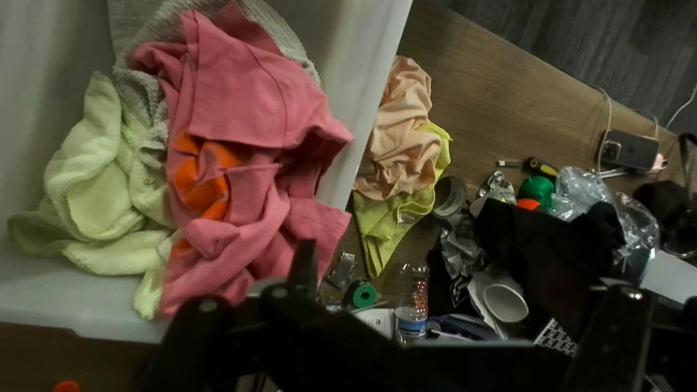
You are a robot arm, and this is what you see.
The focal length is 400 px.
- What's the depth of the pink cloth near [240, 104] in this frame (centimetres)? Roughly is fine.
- 33 centimetres or so.
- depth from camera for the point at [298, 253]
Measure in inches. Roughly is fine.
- I'd estimate 6 inches.
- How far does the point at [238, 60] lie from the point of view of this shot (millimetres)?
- About 331 millimetres.
